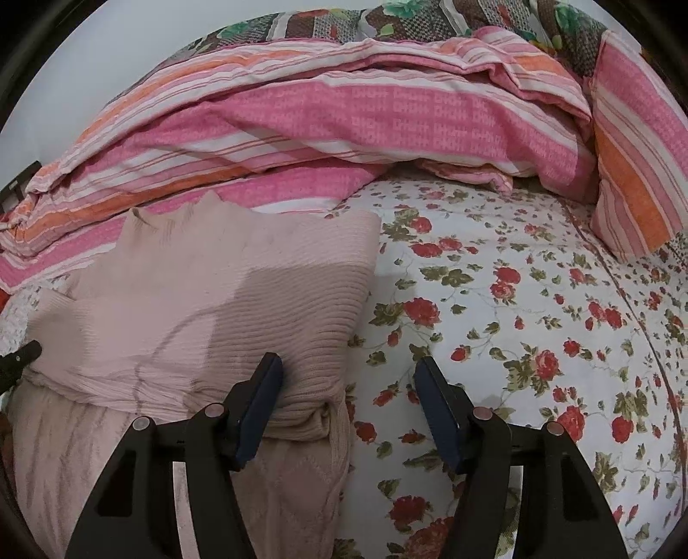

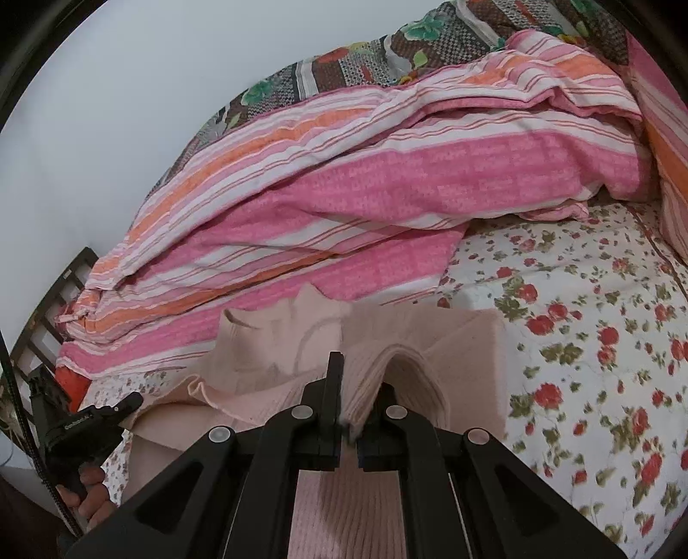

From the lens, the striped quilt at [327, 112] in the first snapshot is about 21.0 centimeters away.
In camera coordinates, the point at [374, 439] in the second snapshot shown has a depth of 7.2 centimeters.
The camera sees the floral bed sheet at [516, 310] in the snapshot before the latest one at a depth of 14.0 centimeters.
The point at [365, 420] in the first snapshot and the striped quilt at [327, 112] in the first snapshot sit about 25.2 centimeters from each other.
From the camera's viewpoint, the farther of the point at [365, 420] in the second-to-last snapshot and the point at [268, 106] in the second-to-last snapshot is the point at [268, 106] in the second-to-last snapshot.
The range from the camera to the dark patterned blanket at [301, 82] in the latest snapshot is 29.0 centimeters.
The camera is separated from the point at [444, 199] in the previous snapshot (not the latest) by 25.0 centimeters.
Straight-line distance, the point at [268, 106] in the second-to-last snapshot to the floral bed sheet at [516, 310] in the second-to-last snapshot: 27.5 centimeters.
